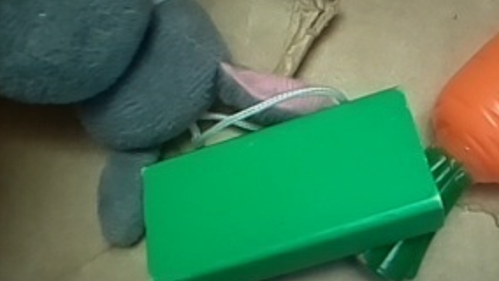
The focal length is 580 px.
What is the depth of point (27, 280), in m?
0.142
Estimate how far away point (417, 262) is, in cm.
12.7
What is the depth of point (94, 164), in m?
0.145
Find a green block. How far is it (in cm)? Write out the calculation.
Position in the image: (332, 183)
Opposite edges: (148, 244), (424, 156)
Apparent size = sqrt((424 - 148)**2 + (244 - 156)**2) = 290 px
Physical size ~ 5.9 cm
Distance from the camera = focal length * physical size / apparent size = 580 * 5.9 / 290 = 11.8 cm
